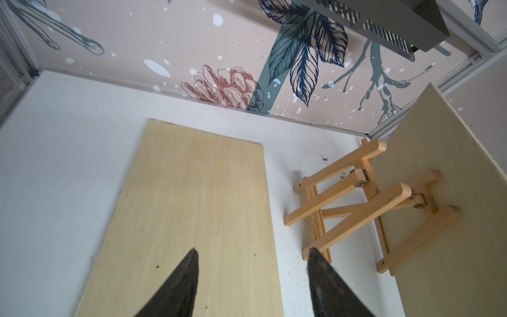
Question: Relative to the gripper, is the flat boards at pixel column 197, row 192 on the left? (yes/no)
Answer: yes

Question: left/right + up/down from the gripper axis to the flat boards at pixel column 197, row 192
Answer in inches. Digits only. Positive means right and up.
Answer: -4.6, -5.9

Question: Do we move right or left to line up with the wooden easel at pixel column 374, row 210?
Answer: right

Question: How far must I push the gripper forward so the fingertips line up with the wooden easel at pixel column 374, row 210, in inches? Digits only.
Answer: 5.1

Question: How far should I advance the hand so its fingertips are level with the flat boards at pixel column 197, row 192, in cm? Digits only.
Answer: 24.2

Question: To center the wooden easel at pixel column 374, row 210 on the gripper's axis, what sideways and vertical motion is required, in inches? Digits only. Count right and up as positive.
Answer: 6.8, -3.6

